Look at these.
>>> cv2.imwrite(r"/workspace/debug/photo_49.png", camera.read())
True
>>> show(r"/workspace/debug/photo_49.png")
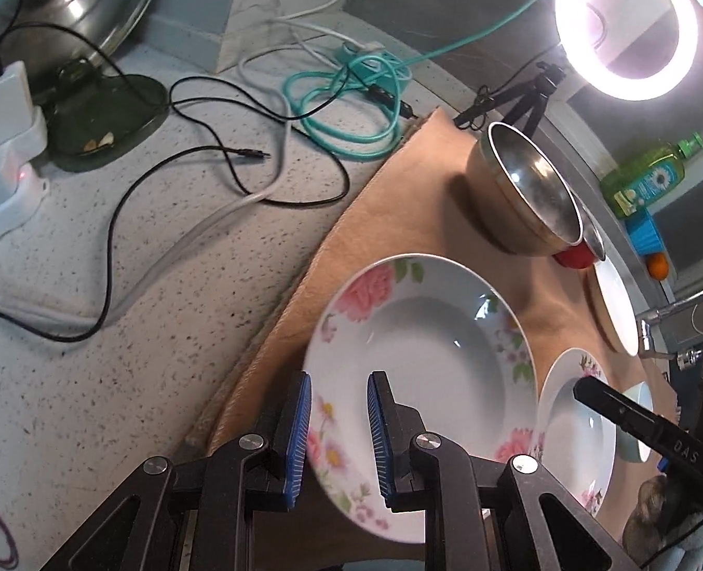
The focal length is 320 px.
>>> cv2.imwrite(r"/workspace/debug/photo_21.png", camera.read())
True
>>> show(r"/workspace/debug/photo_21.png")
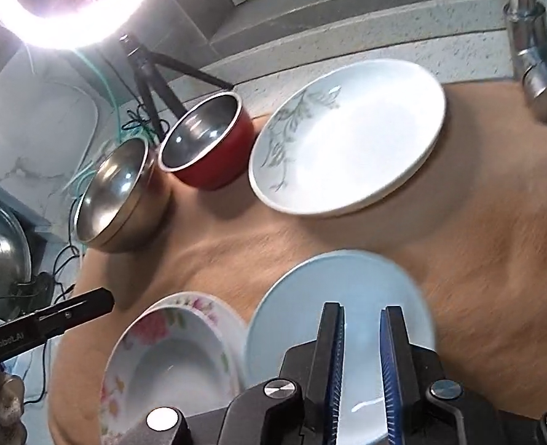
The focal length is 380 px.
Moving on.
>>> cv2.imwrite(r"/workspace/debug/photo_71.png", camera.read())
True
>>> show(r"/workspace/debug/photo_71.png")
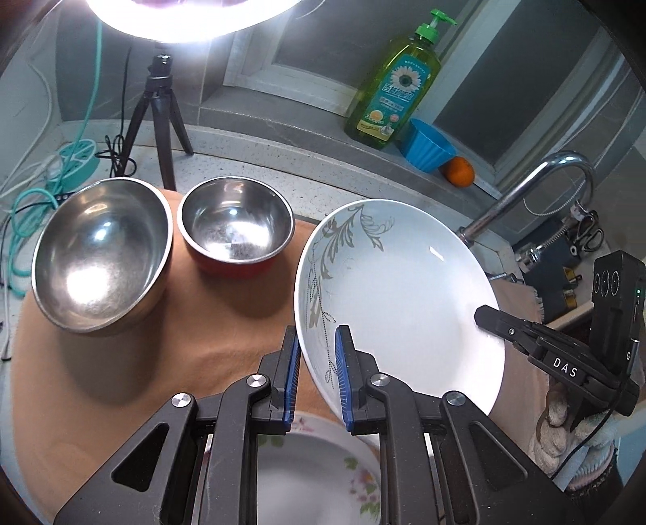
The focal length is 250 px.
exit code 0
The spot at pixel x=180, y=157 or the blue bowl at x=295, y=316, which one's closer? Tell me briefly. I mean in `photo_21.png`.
Going with the blue bowl at x=295, y=316.
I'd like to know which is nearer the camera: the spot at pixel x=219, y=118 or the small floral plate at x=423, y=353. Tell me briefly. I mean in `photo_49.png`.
Closer: the small floral plate at x=423, y=353
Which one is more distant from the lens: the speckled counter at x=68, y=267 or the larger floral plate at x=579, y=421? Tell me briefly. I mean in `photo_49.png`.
The larger floral plate is the more distant one.
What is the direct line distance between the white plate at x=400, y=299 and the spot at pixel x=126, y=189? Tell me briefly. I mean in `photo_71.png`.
25.5 cm or so.
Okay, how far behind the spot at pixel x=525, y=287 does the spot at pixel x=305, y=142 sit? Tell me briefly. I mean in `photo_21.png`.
by 17.7 cm
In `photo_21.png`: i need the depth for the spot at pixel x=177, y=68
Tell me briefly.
51.8 cm, roughly.
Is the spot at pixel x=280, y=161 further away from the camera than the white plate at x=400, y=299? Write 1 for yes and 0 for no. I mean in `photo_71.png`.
1
